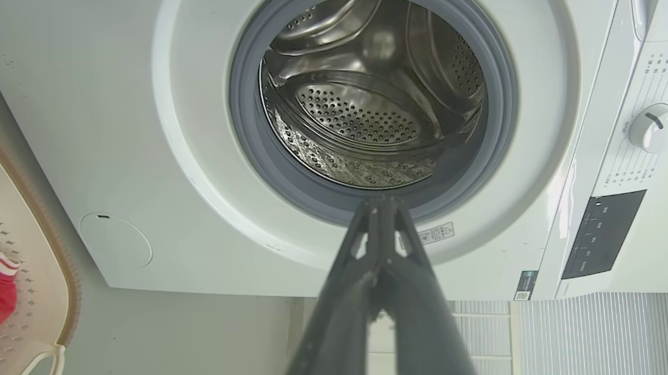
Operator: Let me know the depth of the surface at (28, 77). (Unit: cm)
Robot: Approximately 48.5 cm
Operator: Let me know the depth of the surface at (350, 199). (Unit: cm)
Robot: Approximately 56.0 cm
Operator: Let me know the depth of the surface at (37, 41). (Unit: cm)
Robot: Approximately 45.6 cm
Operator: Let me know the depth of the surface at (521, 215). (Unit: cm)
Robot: Approximately 48.5 cm
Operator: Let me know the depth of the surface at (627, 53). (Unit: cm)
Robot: Approximately 36.0 cm
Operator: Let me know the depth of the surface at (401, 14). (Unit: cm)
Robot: Approximately 73.0 cm
